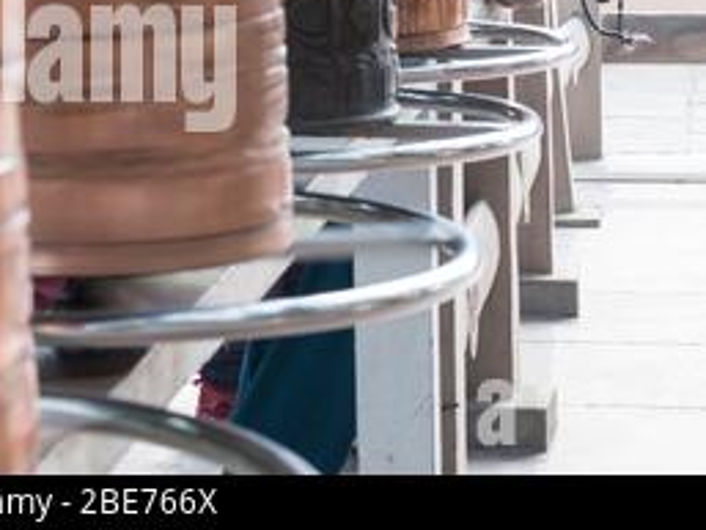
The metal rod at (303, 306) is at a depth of 4.414 meters.
